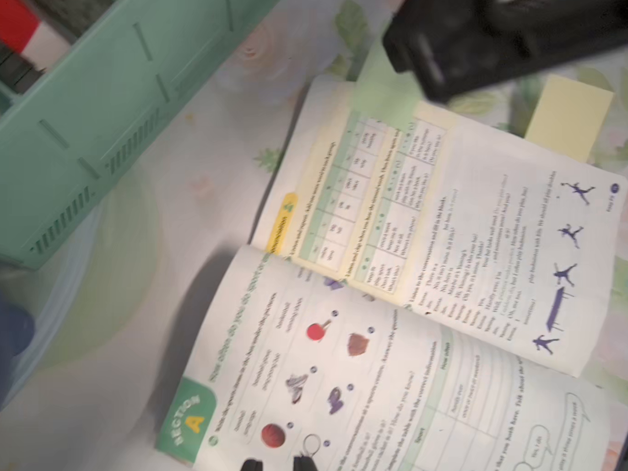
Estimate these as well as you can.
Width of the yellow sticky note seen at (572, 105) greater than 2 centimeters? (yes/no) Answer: Yes
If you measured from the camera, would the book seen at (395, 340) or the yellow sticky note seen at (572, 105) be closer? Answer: The book
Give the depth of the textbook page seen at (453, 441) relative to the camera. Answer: 19.6 centimeters
